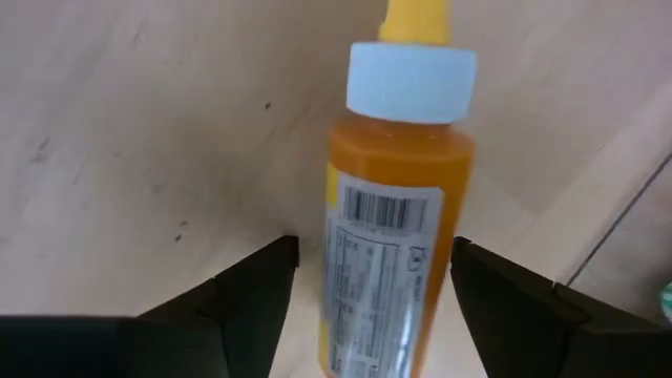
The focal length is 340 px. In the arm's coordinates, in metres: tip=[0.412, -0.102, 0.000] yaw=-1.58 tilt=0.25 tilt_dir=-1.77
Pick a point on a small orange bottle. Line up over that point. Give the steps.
Small orange bottle: at (394, 219)
Spot straight below the gripper: (370, 252)
Error right in the image ≈ -0.003 m
Error up in the image ≈ 0.024 m
Image right, in the arm's axes = (cos(yaw), sin(yaw)) = (cos(-1.58), sin(-1.58)) = (-0.009, -1.000)
Image up, in the arm's axes = (-sin(yaw), cos(yaw)) = (1.000, -0.009)
Move = error right · image right + error up · image up = -0.003 · (-0.009, -1.000) + 0.024 · (1.000, -0.009) = (0.024, 0.003) m
Target = tip + move = (0.412, -0.102) + (0.024, 0.003) = (0.436, -0.099) m
Distance to move = √(0.024² + 0.003²) = 0.024 m
Lined up to begin with (within 0.02 m)? 0.024 ≥ 0.02, so no
